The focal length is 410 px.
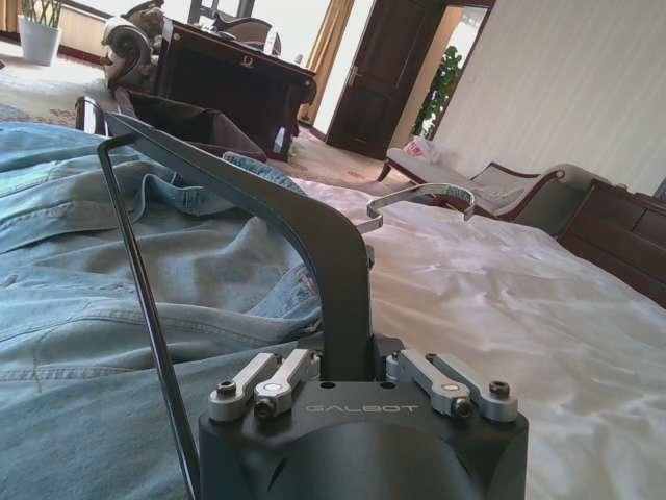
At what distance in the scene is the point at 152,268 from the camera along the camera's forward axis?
530mm

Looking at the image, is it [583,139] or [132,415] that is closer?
[132,415]

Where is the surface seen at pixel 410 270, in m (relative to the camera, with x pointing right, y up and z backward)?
(0.168, -0.036, -0.839)

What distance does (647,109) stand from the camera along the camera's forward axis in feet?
9.945

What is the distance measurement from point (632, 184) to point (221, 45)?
10.679 ft

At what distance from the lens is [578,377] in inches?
26.39

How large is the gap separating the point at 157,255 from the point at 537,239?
54.98 inches

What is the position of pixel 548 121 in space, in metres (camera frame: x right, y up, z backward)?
(1.986, 1.188, -3.645)

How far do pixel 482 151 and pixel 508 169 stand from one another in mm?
387

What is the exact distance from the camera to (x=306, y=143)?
4.862 m

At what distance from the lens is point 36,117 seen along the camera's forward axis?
8.549 feet

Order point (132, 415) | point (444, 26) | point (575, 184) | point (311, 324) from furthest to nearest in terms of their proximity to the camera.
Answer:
1. point (444, 26)
2. point (575, 184)
3. point (311, 324)
4. point (132, 415)

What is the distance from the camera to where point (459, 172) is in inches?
174.43

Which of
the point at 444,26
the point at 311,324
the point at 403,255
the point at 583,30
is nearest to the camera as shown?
the point at 311,324

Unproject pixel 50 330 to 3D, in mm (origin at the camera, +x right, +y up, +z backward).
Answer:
(-242, -67, -350)

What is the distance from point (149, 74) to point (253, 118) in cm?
106.3

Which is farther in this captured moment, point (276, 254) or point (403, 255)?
point (403, 255)

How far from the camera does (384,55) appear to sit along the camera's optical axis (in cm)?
490.5

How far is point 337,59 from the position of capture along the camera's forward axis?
5.086 m

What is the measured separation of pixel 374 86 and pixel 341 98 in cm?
44.6

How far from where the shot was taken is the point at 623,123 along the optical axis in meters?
3.156

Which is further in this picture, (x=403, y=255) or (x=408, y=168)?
(x=408, y=168)

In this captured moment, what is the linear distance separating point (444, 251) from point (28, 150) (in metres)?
0.883
